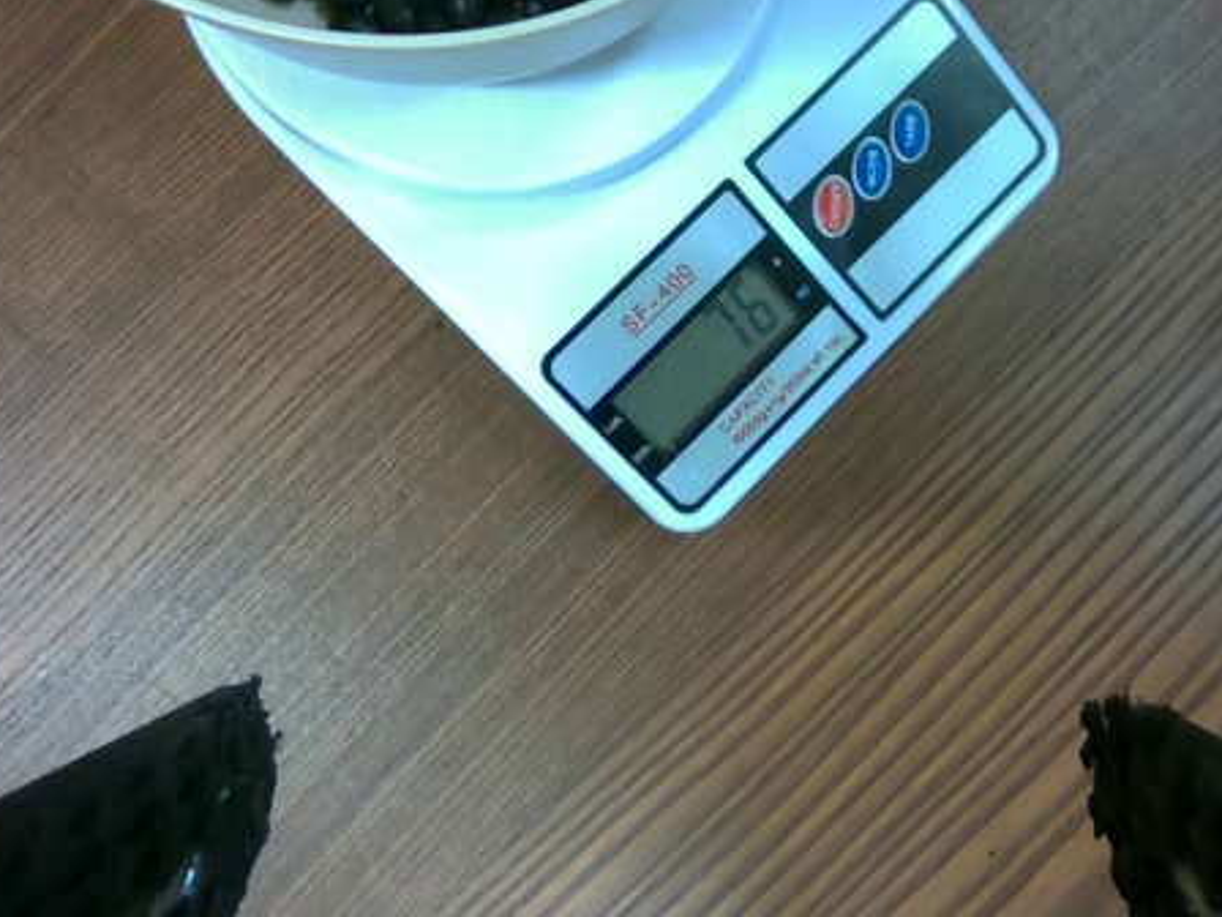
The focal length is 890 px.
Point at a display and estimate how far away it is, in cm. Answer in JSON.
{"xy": [746, 317], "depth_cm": 22.8}
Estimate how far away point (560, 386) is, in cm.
21.9
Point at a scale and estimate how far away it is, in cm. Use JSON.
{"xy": [686, 216], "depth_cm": 22.1}
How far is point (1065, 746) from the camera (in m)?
0.265
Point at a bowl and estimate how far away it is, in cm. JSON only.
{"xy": [274, 28], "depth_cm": 13.0}
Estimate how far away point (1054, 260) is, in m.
0.259
